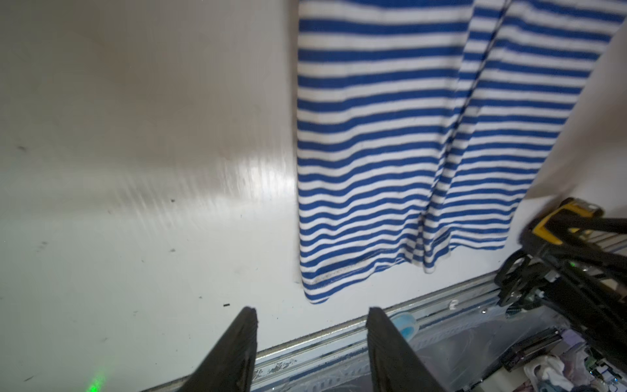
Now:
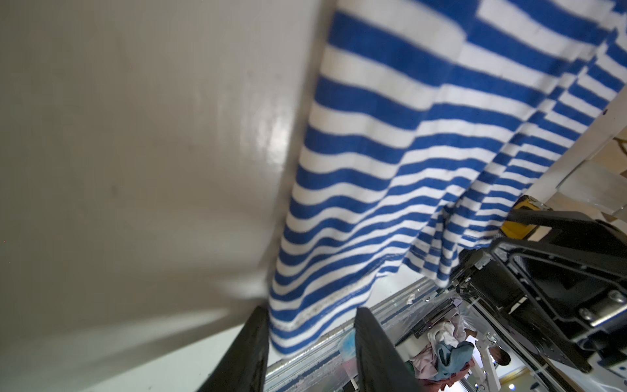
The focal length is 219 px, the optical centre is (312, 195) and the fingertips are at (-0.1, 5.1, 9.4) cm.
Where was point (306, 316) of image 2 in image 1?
[321, 278]
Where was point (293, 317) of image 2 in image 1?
[313, 277]
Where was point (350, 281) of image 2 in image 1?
[350, 263]
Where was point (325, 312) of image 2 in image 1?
[334, 279]
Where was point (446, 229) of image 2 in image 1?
[423, 230]
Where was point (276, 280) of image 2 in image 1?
[298, 257]
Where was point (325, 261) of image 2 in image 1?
[329, 248]
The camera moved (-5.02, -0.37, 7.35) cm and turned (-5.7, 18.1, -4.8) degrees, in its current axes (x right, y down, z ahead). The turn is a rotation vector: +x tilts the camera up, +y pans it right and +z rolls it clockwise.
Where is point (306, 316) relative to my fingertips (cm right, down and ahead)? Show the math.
Match in image 1: (321, 278)
Lens distortion: small
Without the rotation = (321, 278) rotated by (5.7, -18.1, 4.8) degrees = (245, 254)
Parallax in y = 254 - 316 = -62 px
Pixels from centre = 254 - 195 = 59 px
Depth = (focal length * move down - pixels from centre * move ahead) / parallax = (219 * (-0.37) - 59 * 7.35) / (-62) = (-81.03 - 433.65) / (-62) = -514.68 / (-62) = 8.3 cm
Right of the camera ≈ -0.3 cm
Down from the camera ≈ 4.3 cm
From the fingertips = (right, down, depth) - fingertips = (-0.3, 4.3, 8.3) - (-0.1, 5.1, 9.4) = (-0.2, -0.8, -1.1) cm
Is that point where the fingertips would close? maybe
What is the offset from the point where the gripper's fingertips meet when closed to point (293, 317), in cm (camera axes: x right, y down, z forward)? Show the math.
Match in image 1: (313, 277)
Lens distortion: small
Without the rotation = (313, 277) rotated by (5.7, -18.1, 4.8) degrees = (236, 253)
Parallax in y = 253 - 317 = -64 px
Pixels from centre = 253 - 195 = 58 px
Depth = (focal length * move down - pixels from centre * move ahead) / parallax = (219 * (-0.37) - 58 * 7.35) / (-64) = (-81.03 - 426.3) / (-64) = -507.33 / (-64) = 7.9 cm
Right of the camera ≈ -0.7 cm
Down from the camera ≈ 4.1 cm
From the fingertips = (right, down, depth) - fingertips = (-0.7, 4.1, 7.9) - (-0.1, 5.1, 9.4) = (-0.6, -1.0, -1.5) cm
Is that point where the fingertips would close? maybe
